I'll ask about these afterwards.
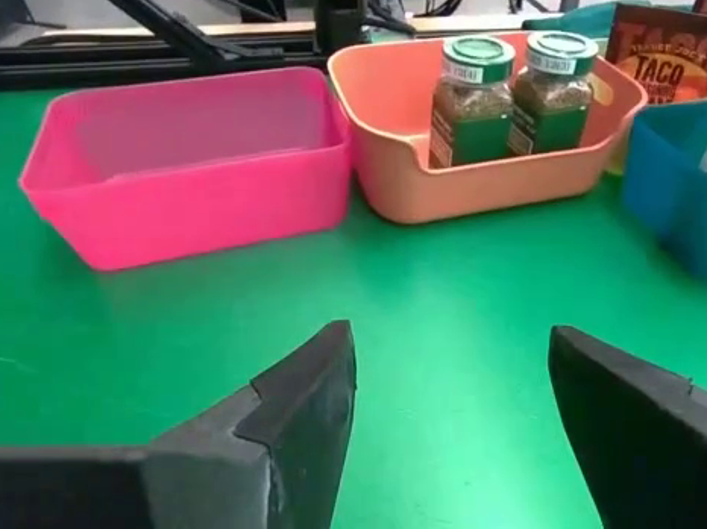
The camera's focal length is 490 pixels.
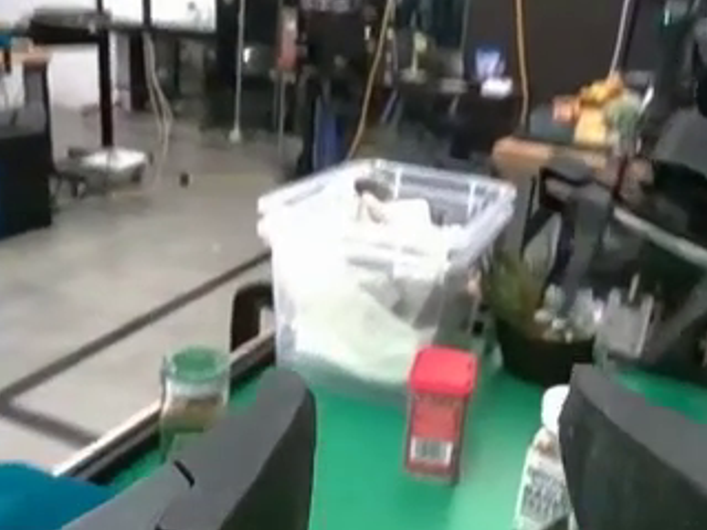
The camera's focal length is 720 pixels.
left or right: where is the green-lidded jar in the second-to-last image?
Right
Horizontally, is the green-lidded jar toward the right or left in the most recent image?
Left
